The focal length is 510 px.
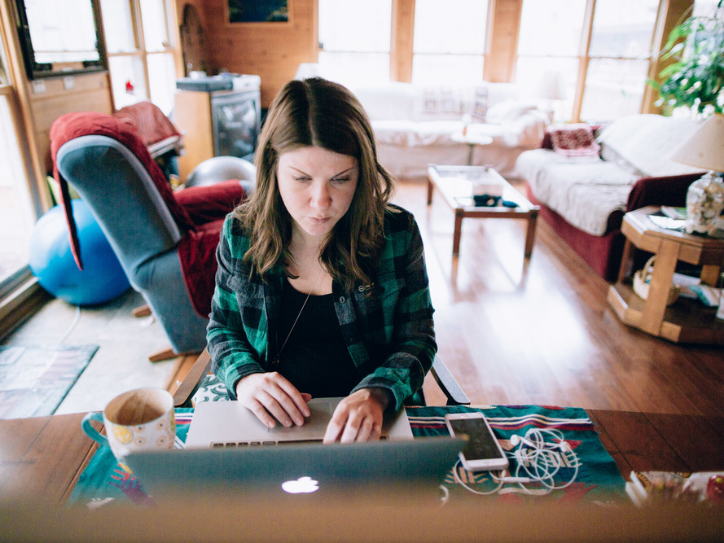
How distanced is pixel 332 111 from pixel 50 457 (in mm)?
718

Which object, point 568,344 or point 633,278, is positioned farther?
point 633,278

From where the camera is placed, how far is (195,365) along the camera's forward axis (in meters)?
1.14

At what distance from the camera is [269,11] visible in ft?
19.7

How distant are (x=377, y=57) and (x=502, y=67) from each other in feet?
5.05

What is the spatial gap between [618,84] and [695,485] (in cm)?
673

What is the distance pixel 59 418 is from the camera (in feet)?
2.64

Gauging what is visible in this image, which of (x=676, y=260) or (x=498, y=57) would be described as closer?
(x=676, y=260)

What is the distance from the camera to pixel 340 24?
618cm

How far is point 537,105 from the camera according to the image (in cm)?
556

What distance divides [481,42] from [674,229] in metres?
4.61

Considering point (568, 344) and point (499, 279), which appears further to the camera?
point (499, 279)

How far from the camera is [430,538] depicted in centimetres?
22

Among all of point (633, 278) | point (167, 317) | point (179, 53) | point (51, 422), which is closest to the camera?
point (51, 422)

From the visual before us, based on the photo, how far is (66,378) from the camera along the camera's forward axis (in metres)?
2.10

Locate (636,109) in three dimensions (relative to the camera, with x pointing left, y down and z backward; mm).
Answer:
(-3390, -2003, -6368)

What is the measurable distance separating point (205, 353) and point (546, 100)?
5.67 meters

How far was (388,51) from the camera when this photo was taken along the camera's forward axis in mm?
6270

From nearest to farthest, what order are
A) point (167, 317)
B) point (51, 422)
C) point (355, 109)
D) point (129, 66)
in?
point (51, 422), point (355, 109), point (167, 317), point (129, 66)

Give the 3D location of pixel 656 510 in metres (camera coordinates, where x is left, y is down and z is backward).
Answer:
(-0.12, 0.10, -0.22)

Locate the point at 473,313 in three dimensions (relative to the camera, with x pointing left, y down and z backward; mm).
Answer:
(-614, 234, -2820)

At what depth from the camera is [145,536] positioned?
21cm

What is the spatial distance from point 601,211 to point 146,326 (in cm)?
271
